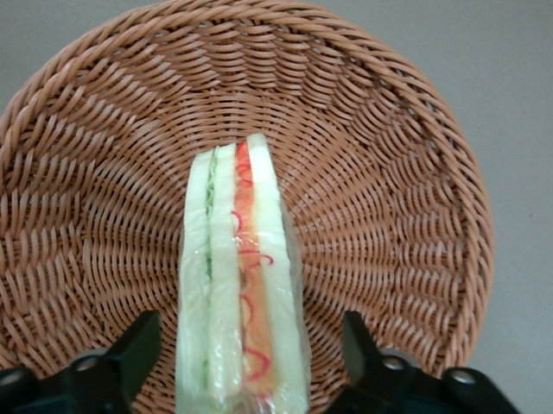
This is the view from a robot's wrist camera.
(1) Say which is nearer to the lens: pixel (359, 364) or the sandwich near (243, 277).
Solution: pixel (359, 364)
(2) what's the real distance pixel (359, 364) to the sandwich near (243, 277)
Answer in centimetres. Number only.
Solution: 5.8
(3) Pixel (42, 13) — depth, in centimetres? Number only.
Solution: 22.3
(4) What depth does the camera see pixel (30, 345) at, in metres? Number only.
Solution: 0.199
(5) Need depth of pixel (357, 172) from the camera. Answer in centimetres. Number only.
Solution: 22.6
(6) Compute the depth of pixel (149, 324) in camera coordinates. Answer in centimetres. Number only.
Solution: 13.7
